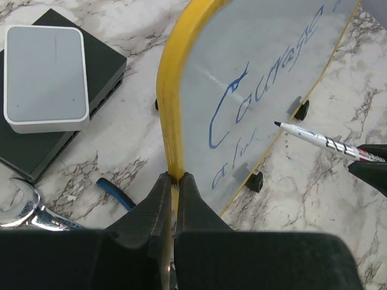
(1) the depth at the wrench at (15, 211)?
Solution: 0.281m
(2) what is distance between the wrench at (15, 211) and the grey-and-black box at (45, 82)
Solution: 0.130m
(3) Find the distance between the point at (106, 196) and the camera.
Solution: 0.316m
